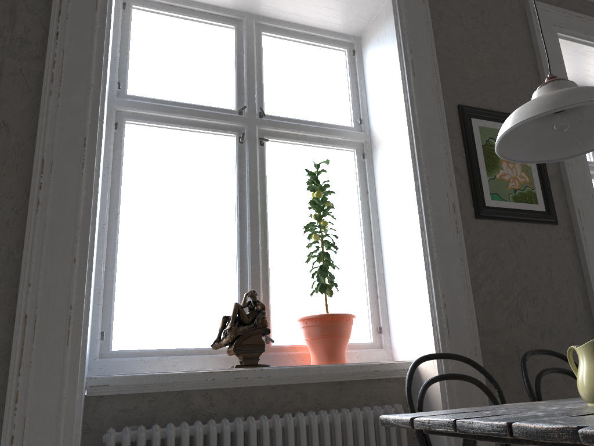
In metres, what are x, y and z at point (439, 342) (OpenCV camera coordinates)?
(0.51, 0.51, 2.17)

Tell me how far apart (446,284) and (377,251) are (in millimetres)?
479

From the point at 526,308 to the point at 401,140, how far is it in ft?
3.27

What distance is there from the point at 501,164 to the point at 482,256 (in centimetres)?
54

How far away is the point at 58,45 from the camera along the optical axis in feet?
6.30

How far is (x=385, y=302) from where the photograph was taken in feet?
8.42

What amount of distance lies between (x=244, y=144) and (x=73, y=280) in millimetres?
1134

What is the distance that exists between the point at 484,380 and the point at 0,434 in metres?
1.77

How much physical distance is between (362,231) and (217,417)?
3.86 feet

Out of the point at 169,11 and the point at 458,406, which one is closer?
the point at 458,406

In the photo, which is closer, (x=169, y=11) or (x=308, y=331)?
(x=308, y=331)

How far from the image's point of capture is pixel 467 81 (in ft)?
8.98

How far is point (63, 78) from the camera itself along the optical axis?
6.20 ft

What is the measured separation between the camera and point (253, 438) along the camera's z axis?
1.89m

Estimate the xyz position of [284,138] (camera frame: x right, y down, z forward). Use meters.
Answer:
(-0.18, -0.44, 2.67)

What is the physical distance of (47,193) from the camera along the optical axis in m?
1.75

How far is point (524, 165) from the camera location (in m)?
2.70

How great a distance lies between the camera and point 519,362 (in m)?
2.31

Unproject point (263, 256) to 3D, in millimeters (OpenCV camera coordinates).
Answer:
(-265, 160, 2423)

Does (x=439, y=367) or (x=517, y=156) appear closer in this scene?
(x=517, y=156)

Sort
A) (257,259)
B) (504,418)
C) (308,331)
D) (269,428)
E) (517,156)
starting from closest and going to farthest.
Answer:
(504,418), (517,156), (269,428), (308,331), (257,259)

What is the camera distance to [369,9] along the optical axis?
2.81 meters

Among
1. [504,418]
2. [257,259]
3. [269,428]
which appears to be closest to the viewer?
[504,418]
